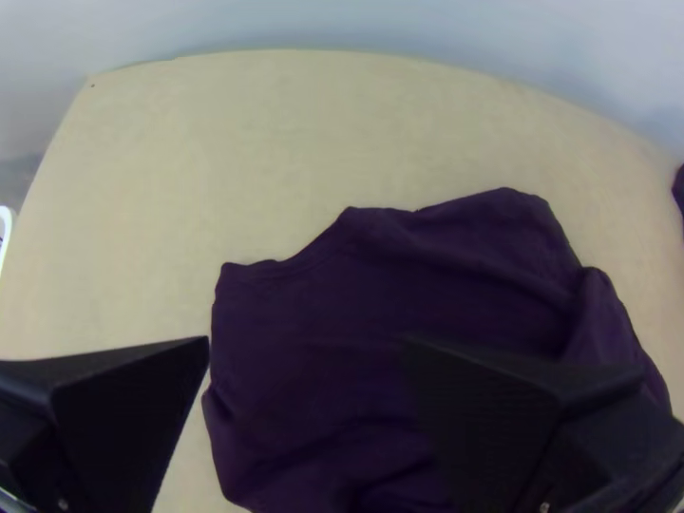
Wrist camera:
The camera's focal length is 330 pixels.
A string stretched from the shirt @ (328, 313) to the point at (145, 292) would measure 14.7 centimetres.
Taking depth into account, the point at (73, 155) and the point at (503, 330) are 46.6 centimetres apart.
Depth-wise, of the point at (188, 449) and the point at (171, 95), the nearer is the point at (188, 449).
